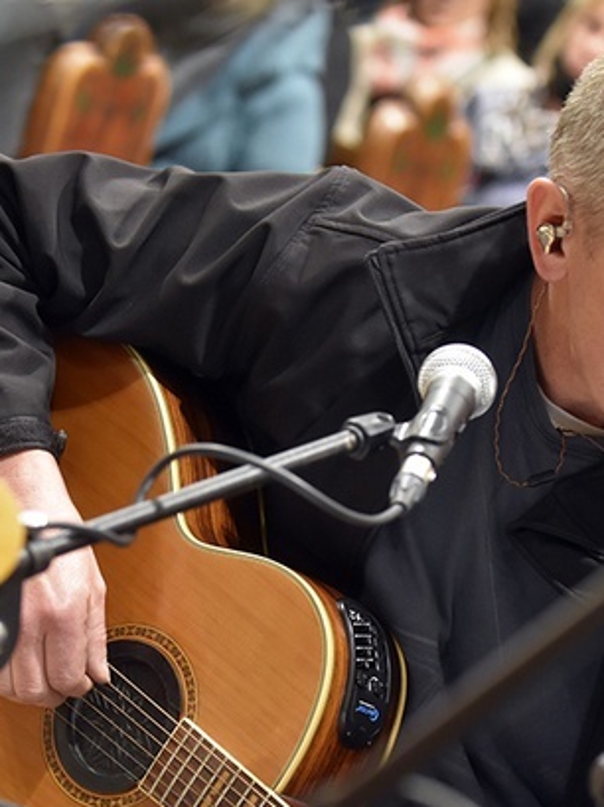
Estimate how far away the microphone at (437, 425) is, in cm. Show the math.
Opposite edges: (470, 345), (404, 510)
True size across the line of sight ≈ 16.1 cm
Size in pixels = √((470 - 404)² + (510 - 345)²) = 178 px
Focal length ≈ 3640 px
Depth = focal length · true size / size in pixels = 3640 · 16.1 / 178 = 329.2 cm
